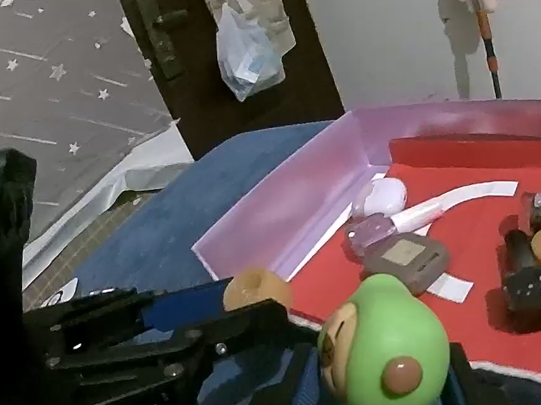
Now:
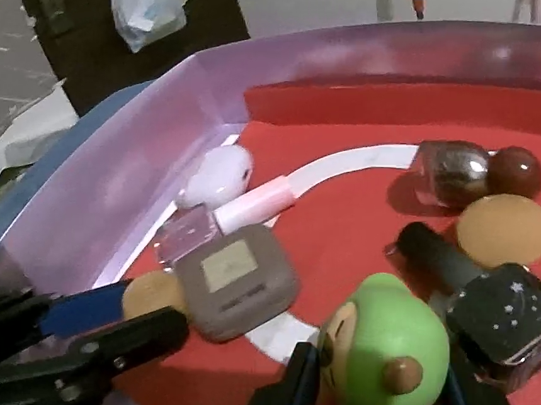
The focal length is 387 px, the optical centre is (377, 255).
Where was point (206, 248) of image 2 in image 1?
[389, 239]
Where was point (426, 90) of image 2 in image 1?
[522, 145]
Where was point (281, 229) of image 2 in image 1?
[435, 231]
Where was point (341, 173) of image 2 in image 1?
[469, 198]
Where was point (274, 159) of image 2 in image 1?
[420, 188]
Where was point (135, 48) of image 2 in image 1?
[241, 97]
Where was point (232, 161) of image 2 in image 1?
[394, 187]
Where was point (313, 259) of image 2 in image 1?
[460, 246]
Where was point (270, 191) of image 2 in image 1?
[427, 207]
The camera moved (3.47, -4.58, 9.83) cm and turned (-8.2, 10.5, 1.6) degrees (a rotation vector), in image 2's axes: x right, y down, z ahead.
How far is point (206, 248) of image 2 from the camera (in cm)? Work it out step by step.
In image 1: (389, 239)
Lens distortion: too large to triangulate
Depth by eye ≈ 15.3 cm
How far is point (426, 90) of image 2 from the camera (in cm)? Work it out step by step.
In image 1: (522, 145)
Lens distortion: too large to triangulate
Depth by eye ≈ 19.0 cm
